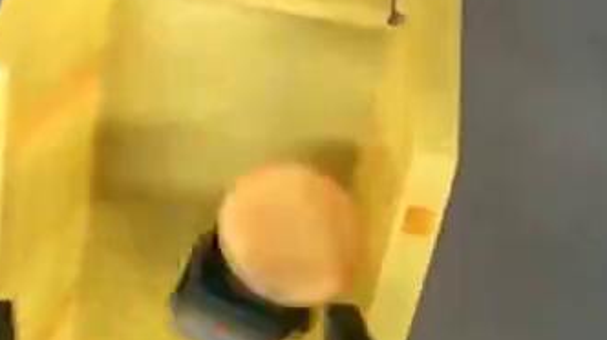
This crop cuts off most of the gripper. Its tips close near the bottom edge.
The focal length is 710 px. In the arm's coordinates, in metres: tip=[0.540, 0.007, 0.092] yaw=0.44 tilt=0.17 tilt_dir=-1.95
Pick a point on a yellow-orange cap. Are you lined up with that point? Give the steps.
Yellow-orange cap: at (278, 244)
Going straight down, the gripper lands at: (220, 187)
Offset right in the picture ≈ 0.022 m
Offset up in the picture ≈ 0.000 m
Picture right, in the arm's axes = (cos(yaw), sin(yaw)) = (cos(0.44), sin(0.44)) = (0.905, 0.426)
Picture up, in the arm's axes = (-sin(yaw), cos(yaw)) = (-0.426, 0.905)
Move = offset right · picture right + offset up · picture up = 0.022 · (0.905, 0.426) + 0.000 · (-0.426, 0.905) = (0.020, 0.009) m
Target = tip + move = (0.540, 0.007) + (0.020, 0.009) = (0.560, 0.016) m
Length of the move = √(0.020² + 0.009²) = 0.022 m
Lined up (within 0.02 m)? 0.022 ≥ 0.02, so no
